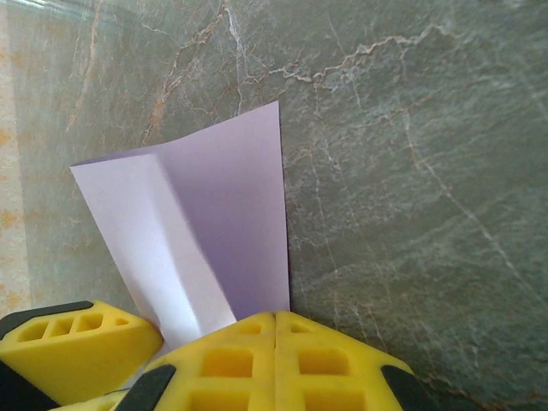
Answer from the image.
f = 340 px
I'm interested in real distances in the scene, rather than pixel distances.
What distance is there between the spot at pixel (85,331) and the spot at pixel (72,310)? Use a full sentence. -> The segment joining the spot at pixel (85,331) and the spot at pixel (72,310) has a length of 19 mm.
In this picture, how far from the camera is the spot at pixel (85,331)? Use a full sentence. -> The depth at the spot at pixel (85,331) is 146 mm.
which one is more distant the spot at pixel (455,392) or the spot at pixel (252,286)
Use a full sentence. -> Comparing the spot at pixel (252,286) and the spot at pixel (455,392), the more distant object is the spot at pixel (252,286).
What depth does the camera see the spot at pixel (43,269) at? Use a full sentence. -> The range from the camera to the spot at pixel (43,269) is 428 mm.
